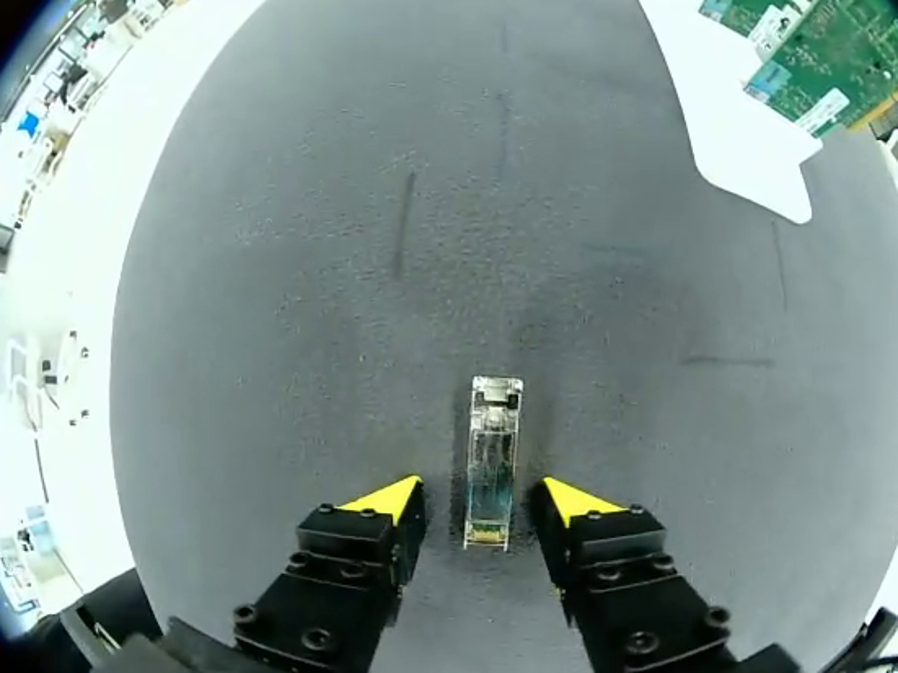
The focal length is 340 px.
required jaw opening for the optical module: 15 mm
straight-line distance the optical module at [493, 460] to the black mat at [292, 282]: 94 mm
